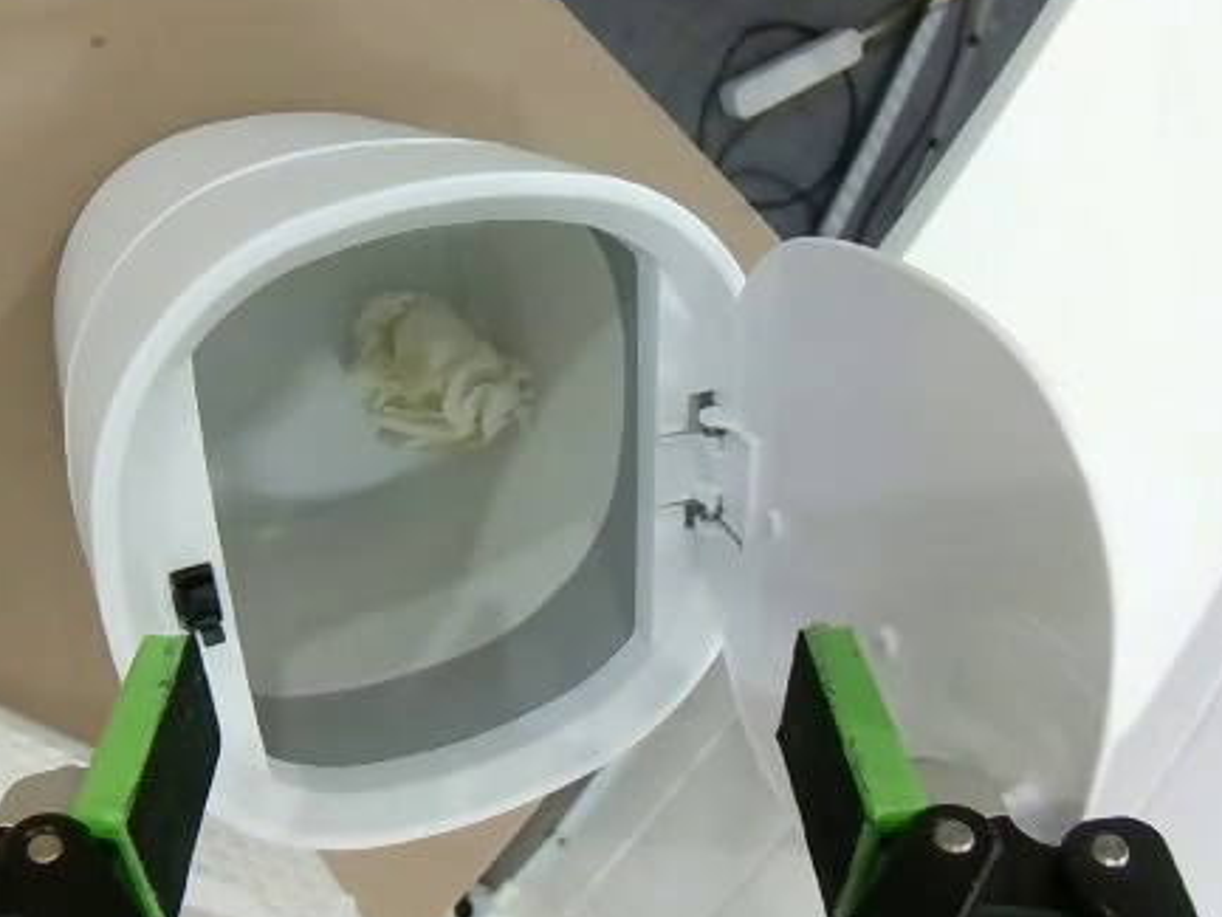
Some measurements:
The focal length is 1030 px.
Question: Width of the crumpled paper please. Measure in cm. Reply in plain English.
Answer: The physical width of the crumpled paper comes out to 5.2 centimeters.

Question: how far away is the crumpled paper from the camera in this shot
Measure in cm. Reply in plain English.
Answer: From the viewpoint of this photo, the crumpled paper is 28.6 centimeters away.

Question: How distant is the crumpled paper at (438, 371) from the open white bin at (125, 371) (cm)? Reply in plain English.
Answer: A straight line from the open white bin to the crumpled paper would be 14.3 centimeters long.

